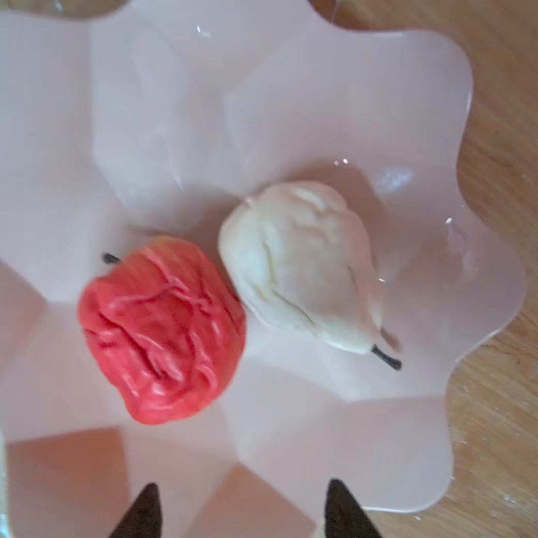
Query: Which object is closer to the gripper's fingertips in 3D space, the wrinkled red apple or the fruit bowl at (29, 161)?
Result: The wrinkled red apple
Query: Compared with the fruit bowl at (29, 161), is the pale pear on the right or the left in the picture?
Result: Right
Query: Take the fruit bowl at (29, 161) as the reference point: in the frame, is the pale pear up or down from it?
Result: Down
